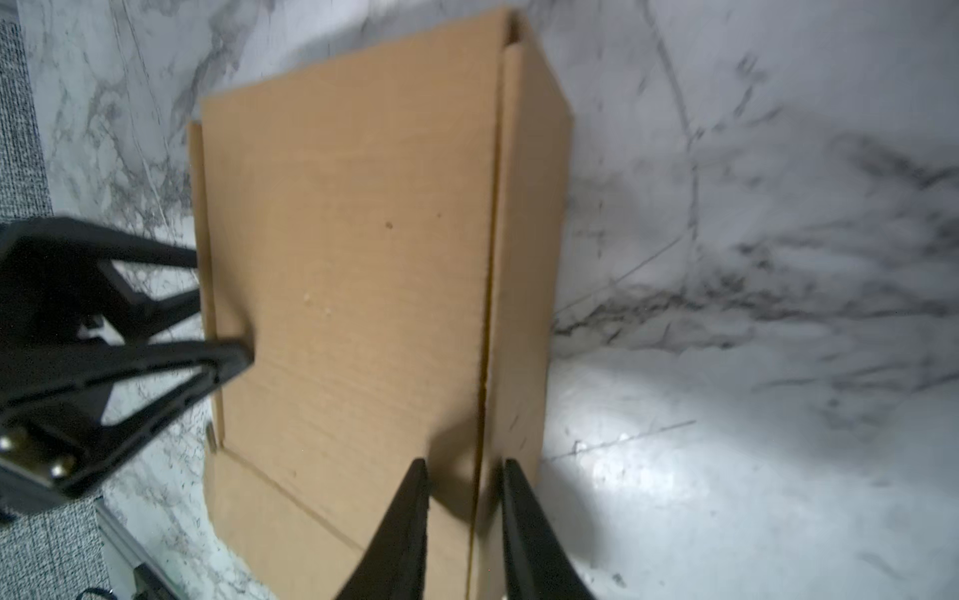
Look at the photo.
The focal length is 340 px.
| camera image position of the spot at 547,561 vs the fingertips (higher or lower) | lower |
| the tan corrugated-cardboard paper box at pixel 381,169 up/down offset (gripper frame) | 7.4 centimetres up |
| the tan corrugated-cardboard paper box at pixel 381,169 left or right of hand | left |
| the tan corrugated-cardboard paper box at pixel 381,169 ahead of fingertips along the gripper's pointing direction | 3.6 centimetres |
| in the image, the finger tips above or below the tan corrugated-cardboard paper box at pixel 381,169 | below |
